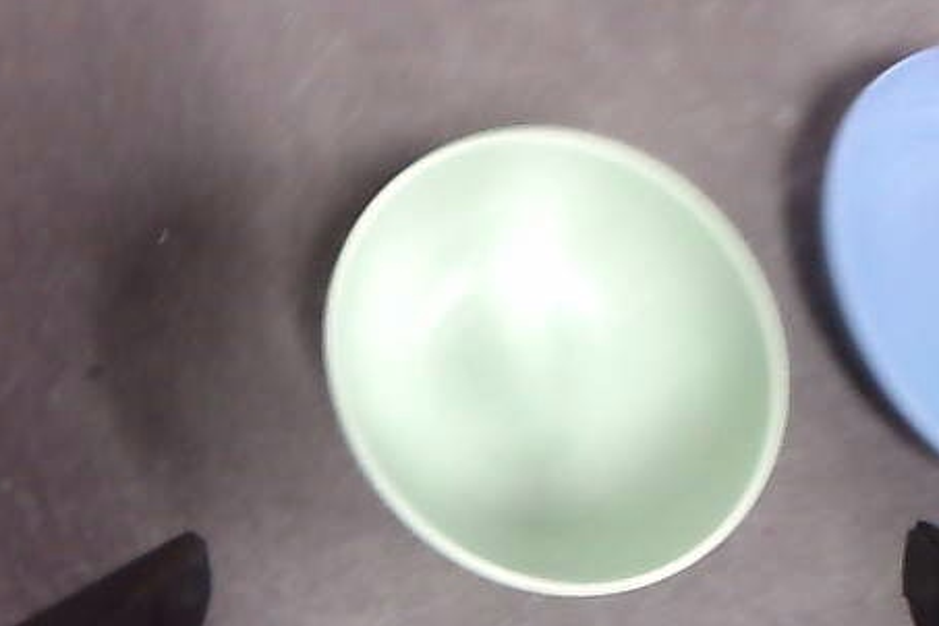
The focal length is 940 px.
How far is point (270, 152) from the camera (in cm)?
31.2
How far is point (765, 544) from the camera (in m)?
0.329
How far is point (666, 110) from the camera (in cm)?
36.9
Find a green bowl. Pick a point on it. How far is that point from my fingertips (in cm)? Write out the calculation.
Where the fingertips would meet: at (568, 554), depth ≈ 12.3 cm
Green bowl: at (556, 363), depth ≈ 31.3 cm
Ahead = object depth - fingertip depth = 31.3 - 12.3 = 19.0 cm
Right of the fingertips ≈ -0.2 cm
Down from the fingertips ≈ -1.8 cm
Distance = √(ahead² + right² + down²) = √(19.0² + (-0.2)² + (-1.8)²) = 19.1 cm
